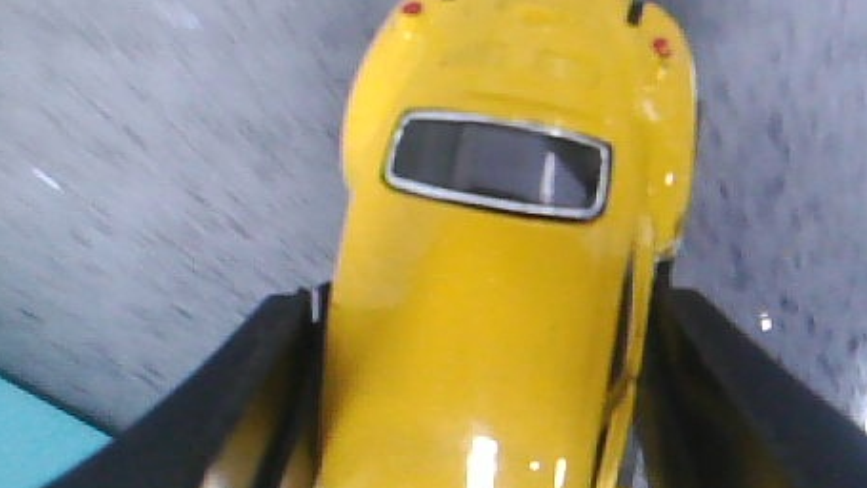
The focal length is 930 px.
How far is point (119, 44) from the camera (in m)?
0.231
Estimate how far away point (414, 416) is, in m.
0.105
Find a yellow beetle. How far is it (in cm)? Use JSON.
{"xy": [519, 132], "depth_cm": 11.2}
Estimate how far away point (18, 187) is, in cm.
24.8
